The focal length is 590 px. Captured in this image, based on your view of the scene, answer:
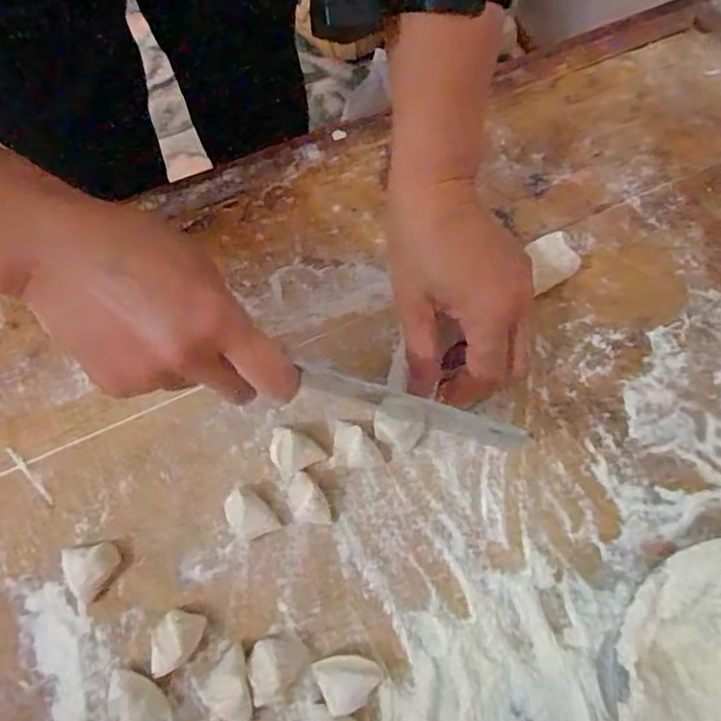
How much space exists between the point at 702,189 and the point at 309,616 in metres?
0.396

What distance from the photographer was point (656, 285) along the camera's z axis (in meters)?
0.410

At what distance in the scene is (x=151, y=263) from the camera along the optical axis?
0.258m

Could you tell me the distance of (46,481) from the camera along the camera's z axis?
36.6 cm

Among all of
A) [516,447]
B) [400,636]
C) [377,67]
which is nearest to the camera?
[400,636]

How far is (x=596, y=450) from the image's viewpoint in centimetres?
37.1

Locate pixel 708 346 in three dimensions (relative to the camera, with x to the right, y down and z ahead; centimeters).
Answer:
(22.6, -1.0, 39.3)

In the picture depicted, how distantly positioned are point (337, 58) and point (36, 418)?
109.0cm

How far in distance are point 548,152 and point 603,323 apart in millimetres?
143

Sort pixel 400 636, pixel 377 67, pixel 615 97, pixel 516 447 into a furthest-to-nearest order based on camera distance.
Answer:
pixel 377 67, pixel 615 97, pixel 516 447, pixel 400 636

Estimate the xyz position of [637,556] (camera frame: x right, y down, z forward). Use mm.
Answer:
(157, 110, 352)

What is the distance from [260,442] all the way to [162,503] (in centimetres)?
6.8

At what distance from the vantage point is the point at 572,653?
1.092 feet

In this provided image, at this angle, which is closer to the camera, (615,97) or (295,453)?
(295,453)

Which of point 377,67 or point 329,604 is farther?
point 377,67

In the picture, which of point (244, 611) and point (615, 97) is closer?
point (244, 611)

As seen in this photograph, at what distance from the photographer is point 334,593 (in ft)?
1.140

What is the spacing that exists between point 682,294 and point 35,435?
43.5 centimetres

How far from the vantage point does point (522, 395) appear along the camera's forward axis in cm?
38.4

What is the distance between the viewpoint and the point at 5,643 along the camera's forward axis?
0.338 m

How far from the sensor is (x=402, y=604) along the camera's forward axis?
1.133 ft

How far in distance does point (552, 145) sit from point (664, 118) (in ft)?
0.308

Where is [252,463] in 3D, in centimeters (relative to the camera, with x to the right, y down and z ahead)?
(-6.7, 6.3, 37.1)
